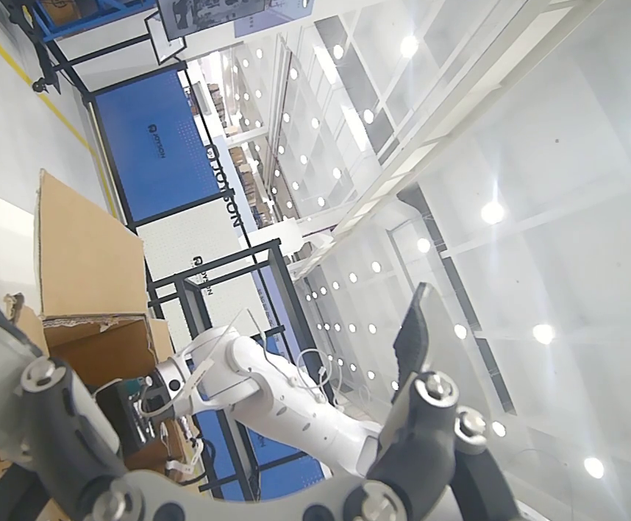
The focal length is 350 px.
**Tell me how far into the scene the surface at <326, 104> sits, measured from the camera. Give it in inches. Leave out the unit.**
212.7

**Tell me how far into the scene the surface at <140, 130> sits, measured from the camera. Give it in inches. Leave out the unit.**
133.0

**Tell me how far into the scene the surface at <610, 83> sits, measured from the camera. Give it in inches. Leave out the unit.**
167.4

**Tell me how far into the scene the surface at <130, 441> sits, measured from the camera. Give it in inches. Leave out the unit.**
11.3

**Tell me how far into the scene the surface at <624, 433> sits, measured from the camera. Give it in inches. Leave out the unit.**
170.1

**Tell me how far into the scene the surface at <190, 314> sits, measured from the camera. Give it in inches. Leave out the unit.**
43.6

